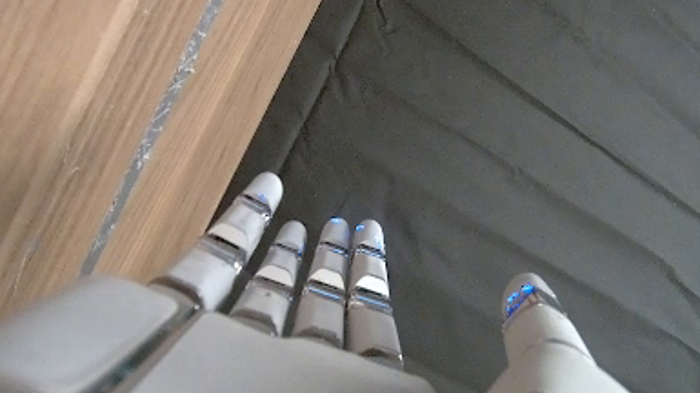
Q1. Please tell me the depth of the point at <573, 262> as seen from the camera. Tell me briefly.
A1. Estimated at 21.9 in.

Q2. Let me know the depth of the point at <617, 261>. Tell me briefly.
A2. 22.0 in.

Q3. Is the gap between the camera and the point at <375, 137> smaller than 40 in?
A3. yep

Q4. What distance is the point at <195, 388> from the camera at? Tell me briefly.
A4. 2.4 in.

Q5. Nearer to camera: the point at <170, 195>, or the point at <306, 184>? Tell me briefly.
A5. The point at <170, 195> is nearer the lens.

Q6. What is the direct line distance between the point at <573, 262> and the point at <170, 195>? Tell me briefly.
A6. I get 20.5 in.

